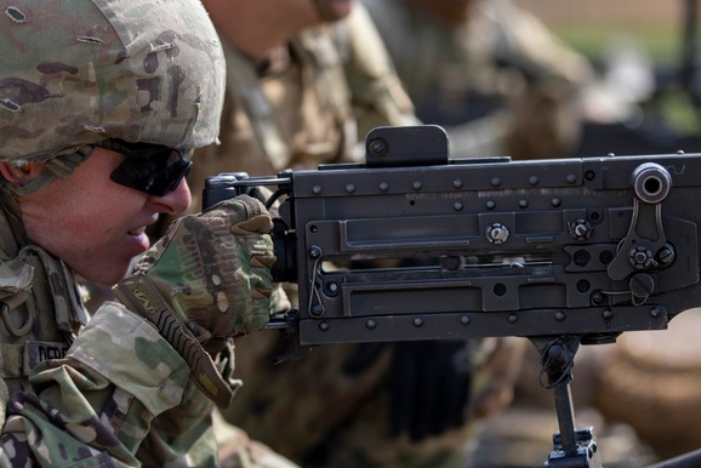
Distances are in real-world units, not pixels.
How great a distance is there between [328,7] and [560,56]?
4.88 m

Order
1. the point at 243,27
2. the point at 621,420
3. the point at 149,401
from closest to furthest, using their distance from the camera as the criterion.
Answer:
1. the point at 149,401
2. the point at 243,27
3. the point at 621,420

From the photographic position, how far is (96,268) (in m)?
2.93

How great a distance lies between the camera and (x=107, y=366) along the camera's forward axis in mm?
2605

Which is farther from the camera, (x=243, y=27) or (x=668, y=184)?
(x=243, y=27)

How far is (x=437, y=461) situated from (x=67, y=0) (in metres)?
2.82

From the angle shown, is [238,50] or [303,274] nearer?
[303,274]

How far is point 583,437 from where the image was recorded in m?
3.01

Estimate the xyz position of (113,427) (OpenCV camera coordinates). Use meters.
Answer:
(-0.42, 0.34, 2.60)

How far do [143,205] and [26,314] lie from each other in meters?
0.31

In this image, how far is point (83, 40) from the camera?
2655 mm

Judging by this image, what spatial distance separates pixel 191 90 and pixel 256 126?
4.89ft

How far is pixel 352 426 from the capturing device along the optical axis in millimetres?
5079

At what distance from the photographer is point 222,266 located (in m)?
2.70

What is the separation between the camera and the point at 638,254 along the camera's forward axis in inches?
111

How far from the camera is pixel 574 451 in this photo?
2.90m

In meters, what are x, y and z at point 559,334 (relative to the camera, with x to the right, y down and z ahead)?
(0.40, 0.19, 2.89)

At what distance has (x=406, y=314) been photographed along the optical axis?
2873 mm

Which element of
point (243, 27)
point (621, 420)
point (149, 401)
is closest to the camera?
point (149, 401)

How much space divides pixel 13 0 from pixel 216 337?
2.36ft

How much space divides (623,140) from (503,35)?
959mm

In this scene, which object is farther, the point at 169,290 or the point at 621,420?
the point at 621,420

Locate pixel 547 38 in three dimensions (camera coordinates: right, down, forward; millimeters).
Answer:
(1233, -1226, 9332)
